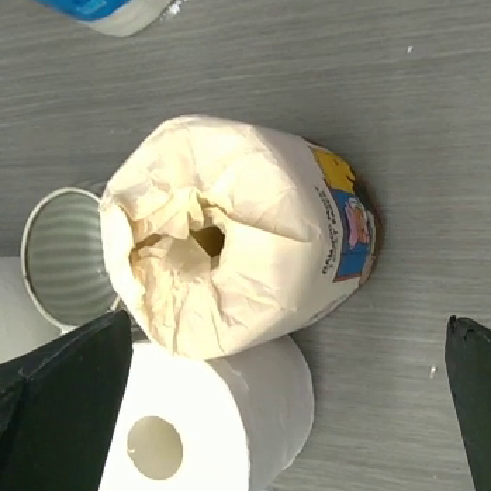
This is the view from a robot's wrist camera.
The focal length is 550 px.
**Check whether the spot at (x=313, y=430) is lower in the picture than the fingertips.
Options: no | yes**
yes

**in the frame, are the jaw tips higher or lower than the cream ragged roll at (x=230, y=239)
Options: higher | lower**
lower

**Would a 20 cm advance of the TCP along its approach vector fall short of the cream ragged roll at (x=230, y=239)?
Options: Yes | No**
No

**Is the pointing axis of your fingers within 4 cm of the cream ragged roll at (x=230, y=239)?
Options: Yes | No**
No

